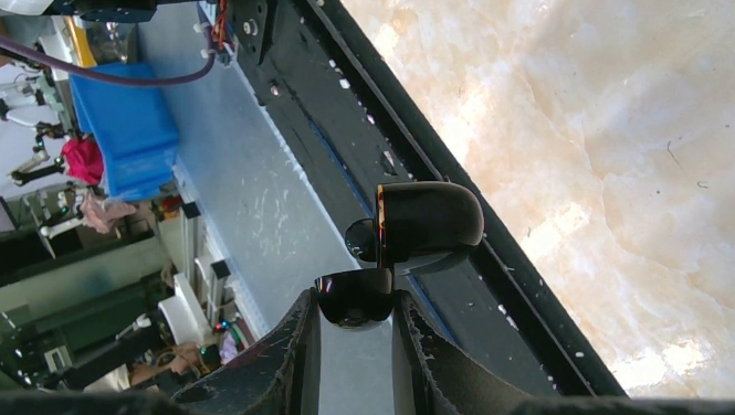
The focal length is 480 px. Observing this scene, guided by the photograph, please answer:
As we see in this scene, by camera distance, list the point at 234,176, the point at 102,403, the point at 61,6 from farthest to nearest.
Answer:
the point at 234,176
the point at 61,6
the point at 102,403

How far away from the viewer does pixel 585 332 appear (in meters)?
0.233

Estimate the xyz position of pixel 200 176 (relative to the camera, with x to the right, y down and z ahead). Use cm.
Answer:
(-25.0, -4.7, 72.2)

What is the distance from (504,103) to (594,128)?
0.156 feet

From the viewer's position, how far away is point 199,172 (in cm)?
72.3

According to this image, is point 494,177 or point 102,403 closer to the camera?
point 102,403

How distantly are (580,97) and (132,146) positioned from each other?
683 mm

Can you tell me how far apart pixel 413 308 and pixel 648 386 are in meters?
0.159

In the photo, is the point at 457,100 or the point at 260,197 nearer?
the point at 457,100

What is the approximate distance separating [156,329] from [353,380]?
2.315ft

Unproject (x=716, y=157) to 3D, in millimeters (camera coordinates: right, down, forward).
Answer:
(121, -17, 164)

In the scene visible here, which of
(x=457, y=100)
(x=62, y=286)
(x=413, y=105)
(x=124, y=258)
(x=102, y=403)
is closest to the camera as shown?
(x=102, y=403)

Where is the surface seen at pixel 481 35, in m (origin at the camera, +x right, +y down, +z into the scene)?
(0.054, -0.082, 0.231)

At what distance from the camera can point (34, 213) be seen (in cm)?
320.3

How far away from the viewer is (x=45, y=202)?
122.07 inches

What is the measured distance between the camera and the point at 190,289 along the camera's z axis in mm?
1002

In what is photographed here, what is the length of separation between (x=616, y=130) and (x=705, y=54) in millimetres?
40

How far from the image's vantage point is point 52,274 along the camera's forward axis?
4.629 m

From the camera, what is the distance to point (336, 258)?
43.2 cm

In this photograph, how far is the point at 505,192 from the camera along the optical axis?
249 millimetres

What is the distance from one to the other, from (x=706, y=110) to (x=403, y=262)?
119 millimetres

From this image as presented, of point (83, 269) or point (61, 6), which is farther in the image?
point (83, 269)

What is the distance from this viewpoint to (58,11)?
0.356 metres
